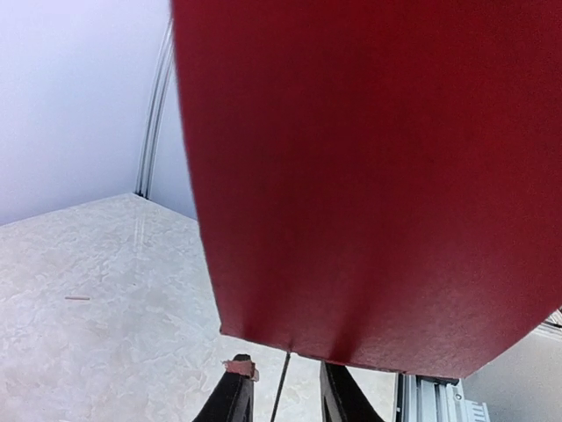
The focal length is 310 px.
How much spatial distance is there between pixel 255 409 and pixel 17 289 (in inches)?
13.77

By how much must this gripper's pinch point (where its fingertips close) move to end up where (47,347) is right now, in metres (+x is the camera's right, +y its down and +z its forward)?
(-0.261, 0.100, 0.158)

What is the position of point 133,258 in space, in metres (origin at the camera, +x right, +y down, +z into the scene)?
(-0.252, 0.080, 0.480)

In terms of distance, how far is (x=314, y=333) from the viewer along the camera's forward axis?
0.070 meters

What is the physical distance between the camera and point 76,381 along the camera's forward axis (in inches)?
9.17

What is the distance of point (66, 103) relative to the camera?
0.507 m

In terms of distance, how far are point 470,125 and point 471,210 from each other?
0.043ft

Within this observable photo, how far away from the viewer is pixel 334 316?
63 mm

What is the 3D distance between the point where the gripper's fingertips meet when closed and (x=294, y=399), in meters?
0.259

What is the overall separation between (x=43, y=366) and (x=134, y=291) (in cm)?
18.7

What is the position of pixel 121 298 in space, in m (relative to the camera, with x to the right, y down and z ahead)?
(-0.222, 0.120, 0.380)

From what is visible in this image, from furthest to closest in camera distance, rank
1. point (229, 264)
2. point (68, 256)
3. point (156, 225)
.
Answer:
point (156, 225) → point (68, 256) → point (229, 264)

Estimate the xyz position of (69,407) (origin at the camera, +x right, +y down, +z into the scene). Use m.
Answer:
(-0.199, 0.184, 0.202)

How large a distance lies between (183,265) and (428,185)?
0.519 metres

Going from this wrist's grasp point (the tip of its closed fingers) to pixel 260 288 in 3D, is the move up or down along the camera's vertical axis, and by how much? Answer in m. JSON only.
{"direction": "up", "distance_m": 0.035}

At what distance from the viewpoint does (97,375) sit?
25.0cm

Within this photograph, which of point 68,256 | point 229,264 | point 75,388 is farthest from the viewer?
point 68,256

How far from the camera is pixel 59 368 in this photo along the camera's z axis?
235 millimetres

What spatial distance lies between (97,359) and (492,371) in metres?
0.573

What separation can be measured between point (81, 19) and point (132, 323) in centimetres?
58.2

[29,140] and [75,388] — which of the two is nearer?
[75,388]

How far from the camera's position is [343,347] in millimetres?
73

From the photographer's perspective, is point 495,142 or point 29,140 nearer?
point 495,142

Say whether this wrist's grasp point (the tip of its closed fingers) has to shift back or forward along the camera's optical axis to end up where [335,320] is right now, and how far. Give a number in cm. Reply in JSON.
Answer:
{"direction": "back", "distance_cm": 3.1}

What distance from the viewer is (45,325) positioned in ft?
0.912

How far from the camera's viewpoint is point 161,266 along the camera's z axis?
1.595 feet

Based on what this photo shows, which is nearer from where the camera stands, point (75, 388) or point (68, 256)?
point (75, 388)
